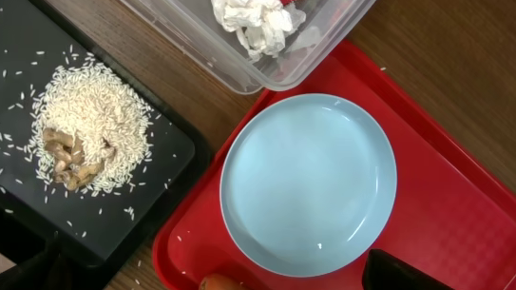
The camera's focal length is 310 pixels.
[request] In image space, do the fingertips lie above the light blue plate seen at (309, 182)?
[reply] No.
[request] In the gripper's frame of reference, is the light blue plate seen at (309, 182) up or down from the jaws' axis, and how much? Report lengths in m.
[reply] Go 0.095 m down.
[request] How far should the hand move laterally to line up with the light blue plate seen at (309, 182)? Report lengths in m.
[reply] Looks like 0.098 m right.
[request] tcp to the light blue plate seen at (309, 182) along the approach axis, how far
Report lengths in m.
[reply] 0.209 m in the pointing direction.
